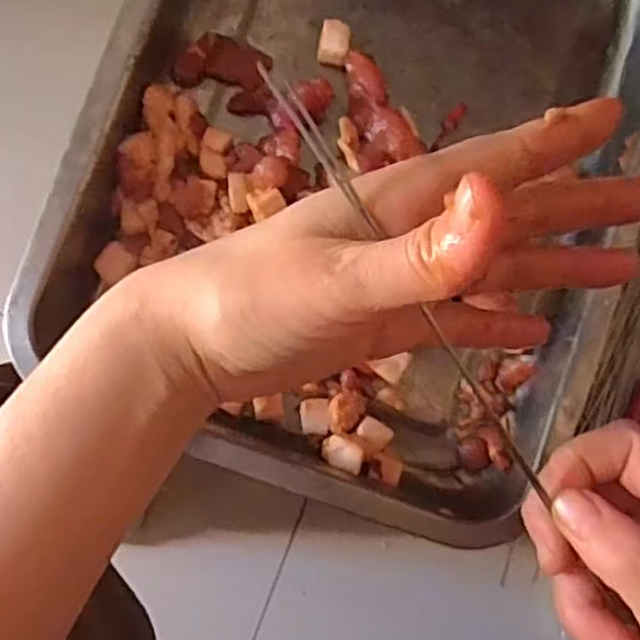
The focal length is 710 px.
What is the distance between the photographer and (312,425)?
0.351 metres

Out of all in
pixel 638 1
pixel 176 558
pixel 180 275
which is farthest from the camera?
pixel 176 558

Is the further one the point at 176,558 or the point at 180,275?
the point at 176,558

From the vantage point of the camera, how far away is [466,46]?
38.6cm

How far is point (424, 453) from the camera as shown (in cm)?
35.8

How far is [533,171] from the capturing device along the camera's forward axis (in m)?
0.229

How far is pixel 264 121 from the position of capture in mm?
371

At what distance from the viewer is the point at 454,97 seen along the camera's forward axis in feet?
1.245

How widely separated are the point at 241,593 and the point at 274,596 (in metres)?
0.037

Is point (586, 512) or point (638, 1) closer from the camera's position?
point (586, 512)

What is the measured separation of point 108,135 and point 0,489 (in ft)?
0.613

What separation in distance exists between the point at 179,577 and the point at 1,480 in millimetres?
587

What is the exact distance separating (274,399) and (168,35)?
195mm

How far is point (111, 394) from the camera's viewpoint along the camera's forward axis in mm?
227

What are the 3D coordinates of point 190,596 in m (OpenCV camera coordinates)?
(-0.142, 0.302, 0.760)

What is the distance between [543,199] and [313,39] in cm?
19.0

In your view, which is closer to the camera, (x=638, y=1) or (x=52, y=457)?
(x=52, y=457)

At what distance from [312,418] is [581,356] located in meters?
0.130

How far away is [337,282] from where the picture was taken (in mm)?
201

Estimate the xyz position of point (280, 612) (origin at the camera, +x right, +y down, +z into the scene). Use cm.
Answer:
(-4.5, 32.3, 77.2)

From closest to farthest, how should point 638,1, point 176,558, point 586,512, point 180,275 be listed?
point 180,275, point 586,512, point 638,1, point 176,558

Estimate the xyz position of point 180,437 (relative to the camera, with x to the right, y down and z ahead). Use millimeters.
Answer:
(-49, 42, 247)

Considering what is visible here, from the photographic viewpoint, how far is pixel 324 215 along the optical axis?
0.210 m
